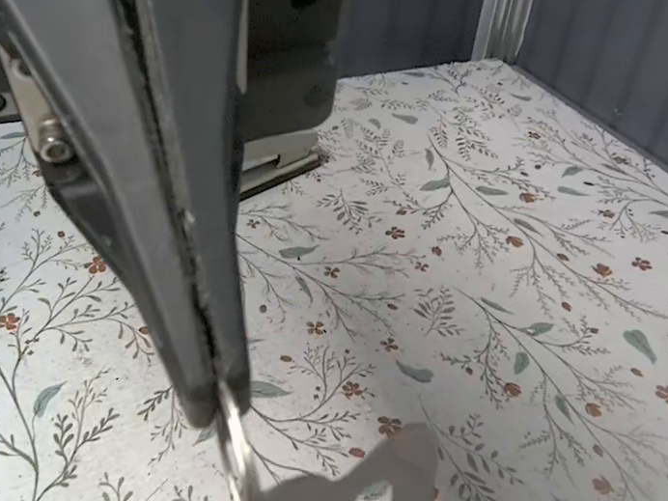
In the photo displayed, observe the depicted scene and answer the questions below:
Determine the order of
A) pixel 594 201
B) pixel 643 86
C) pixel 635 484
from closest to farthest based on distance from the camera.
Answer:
pixel 635 484, pixel 594 201, pixel 643 86

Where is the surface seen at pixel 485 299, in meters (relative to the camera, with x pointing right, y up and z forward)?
(0.118, -0.036, 0.515)

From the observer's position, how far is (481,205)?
617mm

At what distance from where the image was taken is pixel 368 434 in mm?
409

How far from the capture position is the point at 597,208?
630mm

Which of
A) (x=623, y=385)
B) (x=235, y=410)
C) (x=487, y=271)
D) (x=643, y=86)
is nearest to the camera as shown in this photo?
(x=235, y=410)

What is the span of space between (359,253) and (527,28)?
526 millimetres

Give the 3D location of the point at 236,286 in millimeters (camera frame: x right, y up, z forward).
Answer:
(-14, -5, 93)

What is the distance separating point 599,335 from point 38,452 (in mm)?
396

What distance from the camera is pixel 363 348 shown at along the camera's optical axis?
18.27 inches

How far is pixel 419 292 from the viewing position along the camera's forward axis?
1.690 feet

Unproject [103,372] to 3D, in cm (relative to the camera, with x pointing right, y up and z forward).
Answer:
(-15.3, -7.5, 42.6)

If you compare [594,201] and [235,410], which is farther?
[594,201]

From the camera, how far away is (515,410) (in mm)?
435

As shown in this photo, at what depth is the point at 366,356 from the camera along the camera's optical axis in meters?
0.458

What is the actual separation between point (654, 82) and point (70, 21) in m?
0.781

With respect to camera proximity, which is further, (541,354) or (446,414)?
(541,354)

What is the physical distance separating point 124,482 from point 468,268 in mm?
310

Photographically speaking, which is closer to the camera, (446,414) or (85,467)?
(85,467)

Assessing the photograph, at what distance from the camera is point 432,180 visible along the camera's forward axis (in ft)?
2.116

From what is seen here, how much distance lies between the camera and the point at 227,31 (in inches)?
3.99

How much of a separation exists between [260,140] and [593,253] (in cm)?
47.8

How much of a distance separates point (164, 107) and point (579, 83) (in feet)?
2.765
